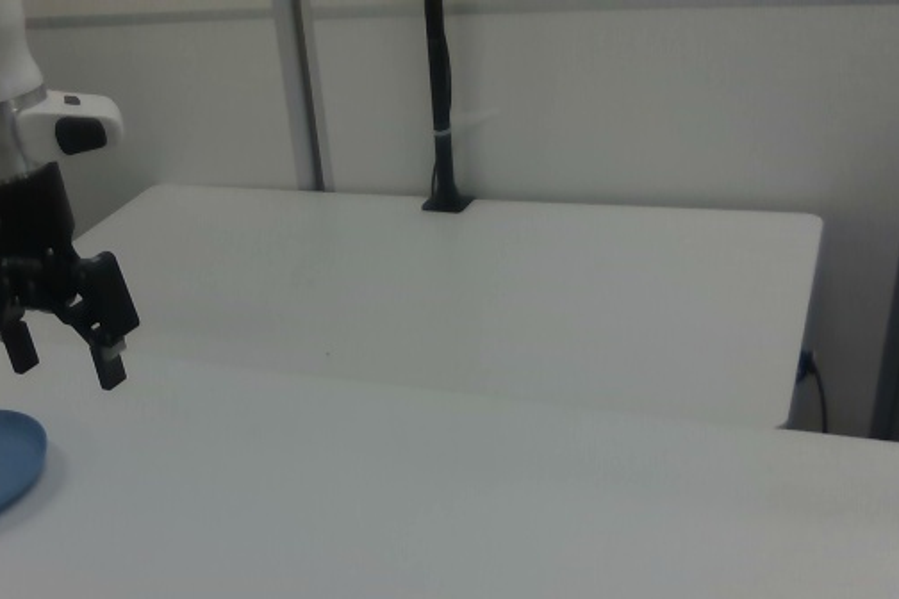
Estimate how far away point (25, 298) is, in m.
0.79
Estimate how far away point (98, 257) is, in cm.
75.4
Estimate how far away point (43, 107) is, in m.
0.71
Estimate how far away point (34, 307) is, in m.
0.79
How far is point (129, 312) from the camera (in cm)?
77.3
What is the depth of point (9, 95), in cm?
70.3
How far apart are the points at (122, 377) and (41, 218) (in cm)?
13.0
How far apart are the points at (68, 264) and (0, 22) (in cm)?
16.4
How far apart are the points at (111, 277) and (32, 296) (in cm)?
7.1
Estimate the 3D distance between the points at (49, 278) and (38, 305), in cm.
3.1
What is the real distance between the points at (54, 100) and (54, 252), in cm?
10.1
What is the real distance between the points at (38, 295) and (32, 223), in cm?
5.6
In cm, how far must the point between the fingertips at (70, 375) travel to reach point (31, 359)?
4.4
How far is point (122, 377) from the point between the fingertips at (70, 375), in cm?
5.6
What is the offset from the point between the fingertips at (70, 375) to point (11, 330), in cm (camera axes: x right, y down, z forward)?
-4.6, -3.4, 0.1
